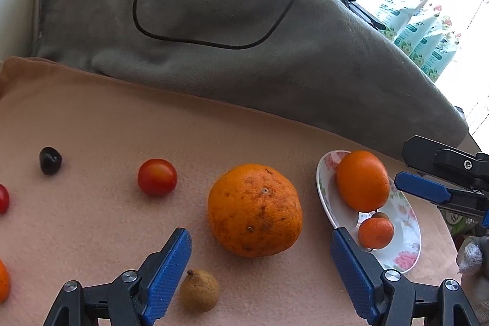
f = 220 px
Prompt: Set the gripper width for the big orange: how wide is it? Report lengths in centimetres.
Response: ~6.9 cm

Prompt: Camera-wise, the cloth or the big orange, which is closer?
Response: the big orange

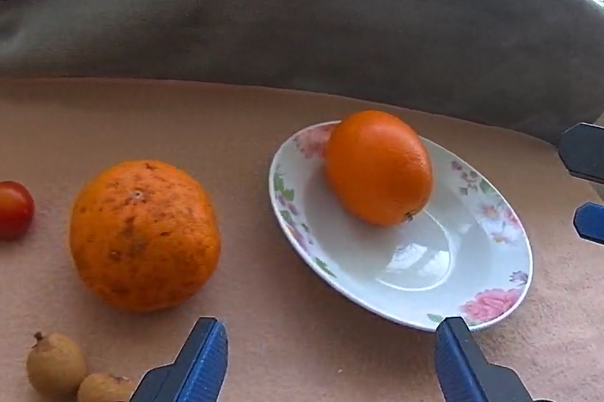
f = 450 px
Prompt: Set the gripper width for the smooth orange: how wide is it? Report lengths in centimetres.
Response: ~6.5 cm

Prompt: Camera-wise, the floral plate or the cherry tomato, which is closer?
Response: the cherry tomato

